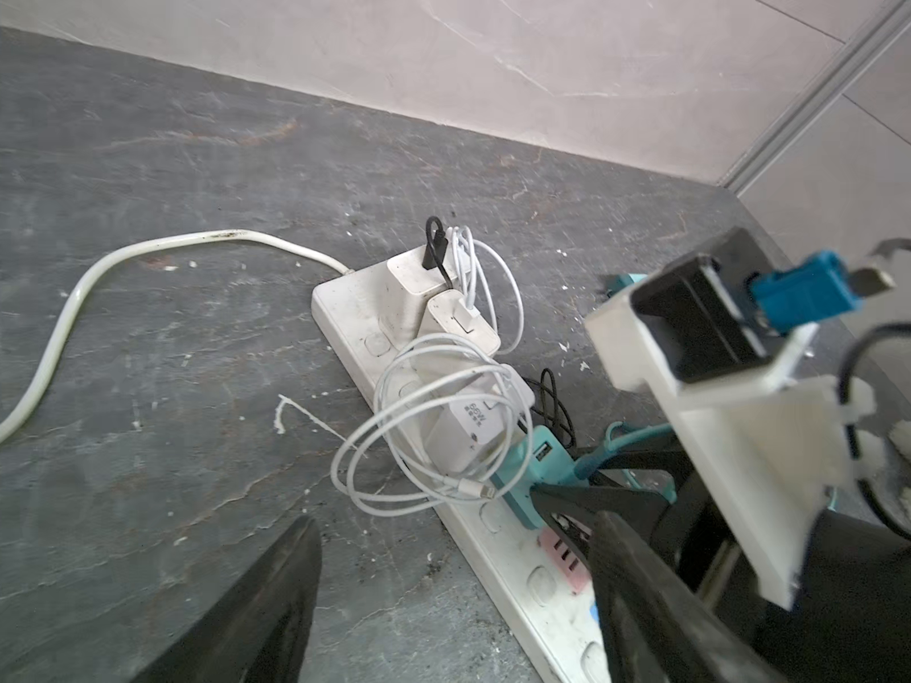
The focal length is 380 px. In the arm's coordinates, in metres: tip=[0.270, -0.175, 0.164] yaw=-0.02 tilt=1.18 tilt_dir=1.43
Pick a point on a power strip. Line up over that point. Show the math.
Power strip: pixel (550, 620)
Spot straight below the gripper: (370, 609)
Gap right in the picture ≈ 0.094 m
Gap up in the picture ≈ -0.005 m
Picture right, in the arm's axes = (cos(yaw), sin(yaw)) = (cos(-0.02), sin(-0.02)) = (1.000, -0.020)
Picture up, in the arm's axes = (-sin(yaw), cos(yaw)) = (0.020, 1.000)
Move = gap right × picture right + gap up × picture up = 0.094 × (1.000, -0.020) + (-0.005) × (0.020, 1.000) = (0.094, -0.007) m
Goal = tip + move = (0.270, -0.175) + (0.094, -0.007) = (0.364, -0.182) m
Length of the move = √(0.094² + (-0.007)²) = 0.094 m
Already lined up (within 0.02 m)? 0.094 ≥ 0.02, so no
